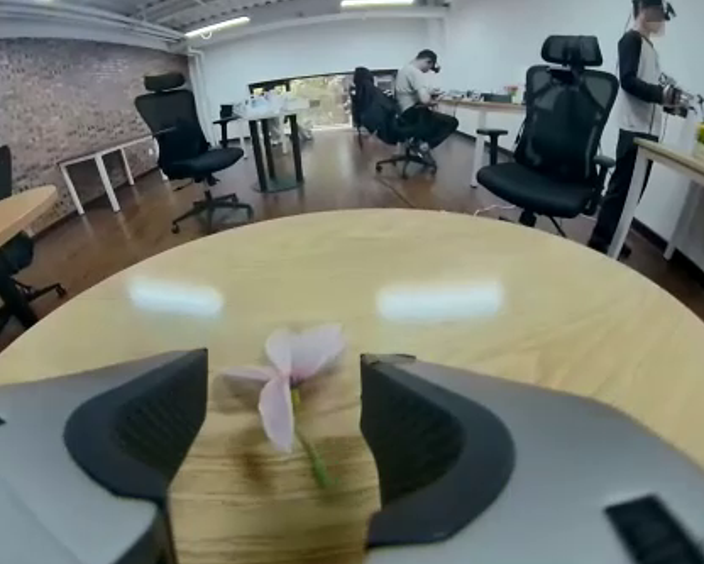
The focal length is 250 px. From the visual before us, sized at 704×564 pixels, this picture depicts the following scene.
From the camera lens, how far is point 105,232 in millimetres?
1572

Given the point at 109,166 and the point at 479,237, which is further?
the point at 109,166

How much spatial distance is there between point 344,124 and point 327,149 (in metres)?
2.04

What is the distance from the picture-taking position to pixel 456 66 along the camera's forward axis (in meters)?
3.59

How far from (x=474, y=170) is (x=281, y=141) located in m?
3.33

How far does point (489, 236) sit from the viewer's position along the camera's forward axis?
25.3 cm

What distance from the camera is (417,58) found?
6.344 feet

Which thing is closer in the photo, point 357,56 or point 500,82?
point 500,82

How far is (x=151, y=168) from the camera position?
10.393 ft

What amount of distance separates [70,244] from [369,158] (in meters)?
3.42

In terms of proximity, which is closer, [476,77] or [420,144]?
[420,144]

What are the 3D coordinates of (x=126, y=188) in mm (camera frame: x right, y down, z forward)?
(-3135, -1219, 2522)

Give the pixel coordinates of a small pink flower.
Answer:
(307, 351)

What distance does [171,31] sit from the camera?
231.3 cm

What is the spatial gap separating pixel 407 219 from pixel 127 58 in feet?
16.84

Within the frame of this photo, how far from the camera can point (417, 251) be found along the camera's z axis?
0.789ft

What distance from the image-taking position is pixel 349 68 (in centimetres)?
406.1

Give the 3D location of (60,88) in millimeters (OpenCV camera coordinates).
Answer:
(-3269, -2131, 1155)
